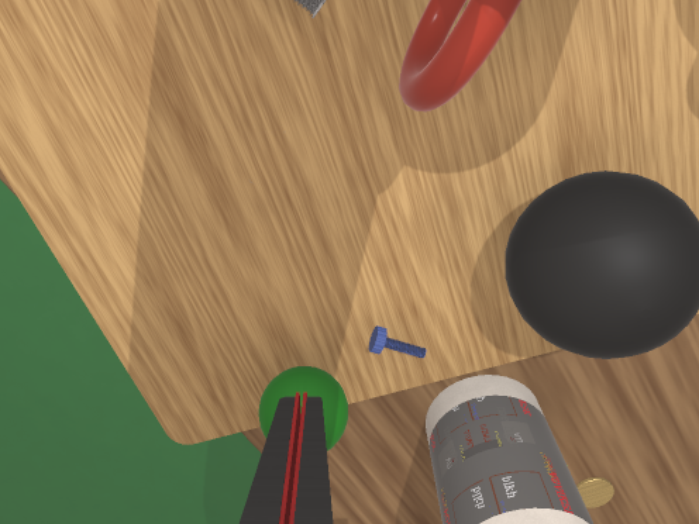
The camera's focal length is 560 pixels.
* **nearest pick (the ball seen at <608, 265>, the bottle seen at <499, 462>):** ball
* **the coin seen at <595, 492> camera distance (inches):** 11.8
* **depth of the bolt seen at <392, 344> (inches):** 9.7
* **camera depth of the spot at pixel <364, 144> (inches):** 8.5
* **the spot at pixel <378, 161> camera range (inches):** 8.6
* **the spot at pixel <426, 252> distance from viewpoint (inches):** 9.3
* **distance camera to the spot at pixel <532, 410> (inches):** 9.9
